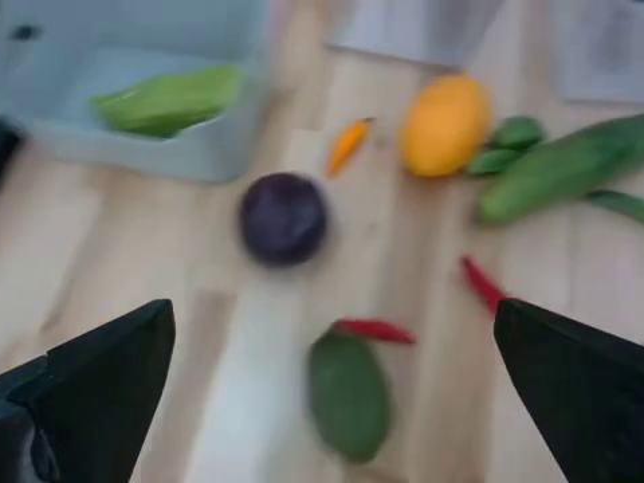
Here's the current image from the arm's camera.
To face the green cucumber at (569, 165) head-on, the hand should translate 17.4 cm right and 0.7 cm up.
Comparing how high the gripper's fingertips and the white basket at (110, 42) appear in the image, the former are lower.
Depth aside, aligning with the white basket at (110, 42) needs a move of 18.4 cm left and 9.7 cm up.
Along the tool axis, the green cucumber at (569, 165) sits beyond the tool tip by 19.6 cm.
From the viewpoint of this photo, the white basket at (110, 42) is 40.2 cm away.
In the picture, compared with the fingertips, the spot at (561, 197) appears higher.
